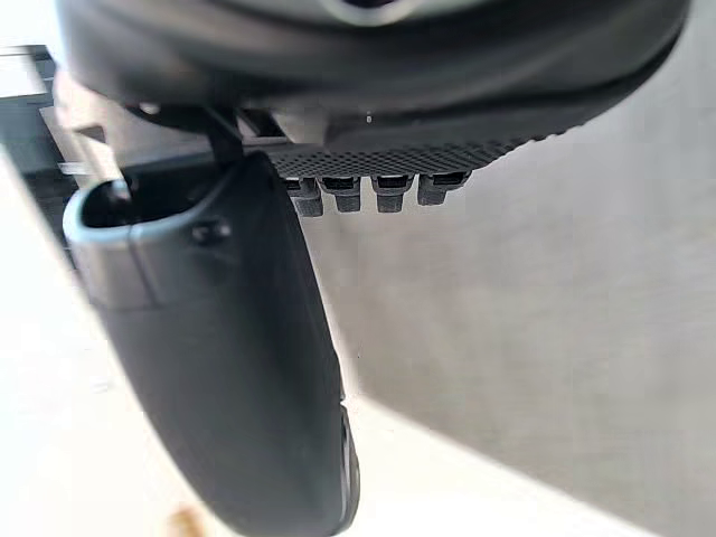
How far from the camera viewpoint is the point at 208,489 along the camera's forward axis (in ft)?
0.209

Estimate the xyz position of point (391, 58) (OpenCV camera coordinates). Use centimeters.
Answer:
(0.4, -3.1, 4.9)

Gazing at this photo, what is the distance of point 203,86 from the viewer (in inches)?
1.98

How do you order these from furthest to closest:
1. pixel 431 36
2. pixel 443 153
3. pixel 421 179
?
pixel 421 179 > pixel 443 153 > pixel 431 36

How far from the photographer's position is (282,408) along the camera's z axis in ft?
0.204

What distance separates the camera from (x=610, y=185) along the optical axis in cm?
56.4

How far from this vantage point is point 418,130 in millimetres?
64

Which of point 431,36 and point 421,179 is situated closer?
point 431,36

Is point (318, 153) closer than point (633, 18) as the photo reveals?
No

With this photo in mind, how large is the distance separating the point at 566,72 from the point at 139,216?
0.074 meters

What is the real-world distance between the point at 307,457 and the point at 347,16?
0.243 feet

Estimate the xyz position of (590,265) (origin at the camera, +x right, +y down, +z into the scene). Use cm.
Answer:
(41.9, -1.3, 62.7)

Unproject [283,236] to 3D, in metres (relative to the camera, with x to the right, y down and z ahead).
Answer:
(-0.016, -0.007, 0.065)

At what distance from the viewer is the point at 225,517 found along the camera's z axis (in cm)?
6.7

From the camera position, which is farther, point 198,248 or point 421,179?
point 421,179

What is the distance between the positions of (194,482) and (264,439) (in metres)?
0.016

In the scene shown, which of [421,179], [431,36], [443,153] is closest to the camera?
[431,36]

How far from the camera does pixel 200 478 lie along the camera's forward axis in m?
0.062

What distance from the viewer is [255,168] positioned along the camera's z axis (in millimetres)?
60

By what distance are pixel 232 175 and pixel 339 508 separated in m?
0.072

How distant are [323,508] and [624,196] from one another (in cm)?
67.5

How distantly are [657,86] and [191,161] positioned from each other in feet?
2.188

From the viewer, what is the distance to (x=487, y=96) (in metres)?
0.057
